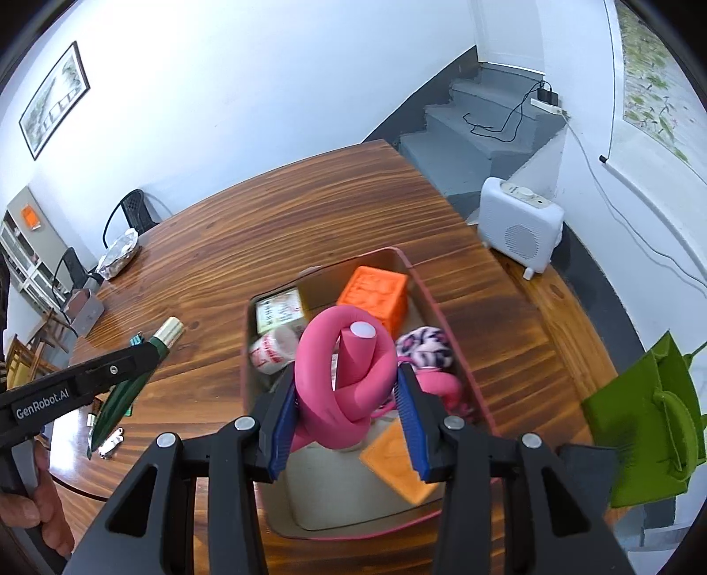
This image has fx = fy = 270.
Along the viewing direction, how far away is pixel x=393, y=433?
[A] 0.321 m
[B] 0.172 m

B

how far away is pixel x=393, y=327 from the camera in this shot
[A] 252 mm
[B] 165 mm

A

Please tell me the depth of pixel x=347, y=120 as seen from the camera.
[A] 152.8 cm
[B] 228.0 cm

A

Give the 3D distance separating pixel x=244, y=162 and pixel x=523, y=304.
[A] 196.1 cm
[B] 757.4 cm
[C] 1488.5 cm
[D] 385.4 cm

A

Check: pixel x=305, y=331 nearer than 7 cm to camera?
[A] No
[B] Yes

A

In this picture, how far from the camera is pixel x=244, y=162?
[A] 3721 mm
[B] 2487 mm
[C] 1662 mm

C

